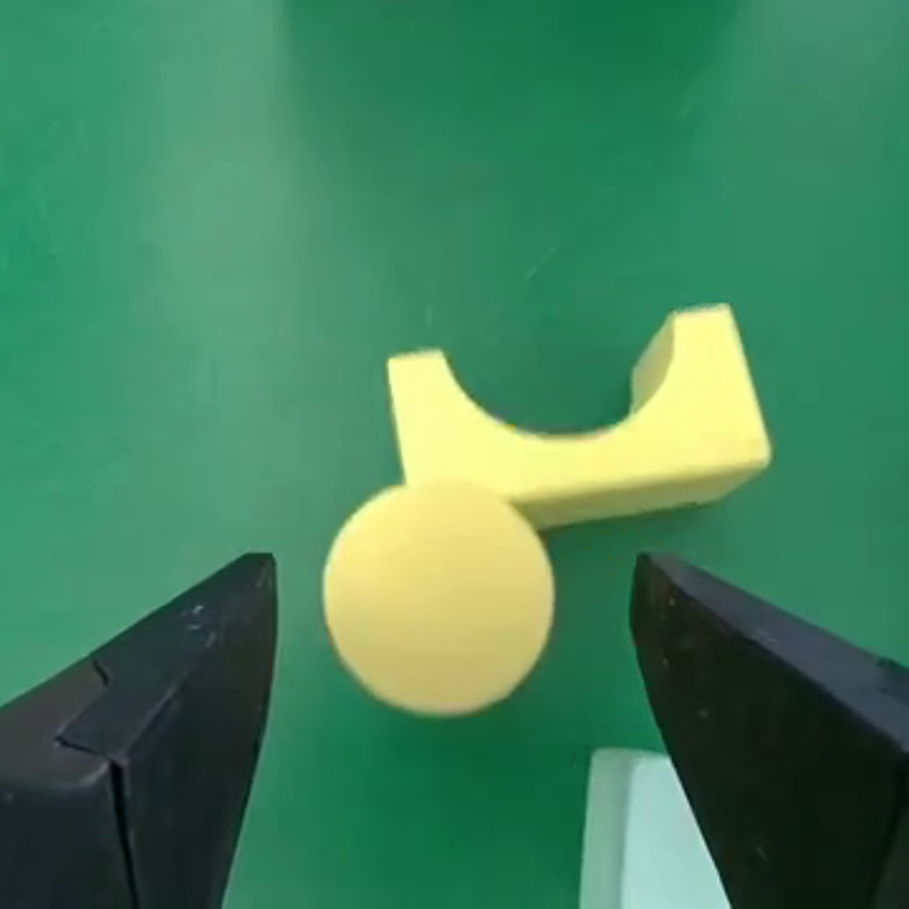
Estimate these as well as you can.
fingertip offset to the yellow-green arch block near [685, 450] ... 40 millimetres to the right, 11 millimetres up and 31 millimetres forward
